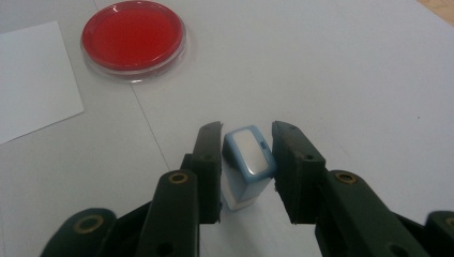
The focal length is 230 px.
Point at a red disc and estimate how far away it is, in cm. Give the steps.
Position in the image: (133, 32)
Endpoints: (82, 35), (182, 35)
Apparent size = 182 - 82 = 100 px
Real size ≈ 7.6 cm
Depth = focal length × real size / apparent size = 230 × 7.6 / 100 = 17.5 cm
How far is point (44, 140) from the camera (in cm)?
15.1
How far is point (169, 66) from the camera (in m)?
0.18
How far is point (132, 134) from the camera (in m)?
0.16
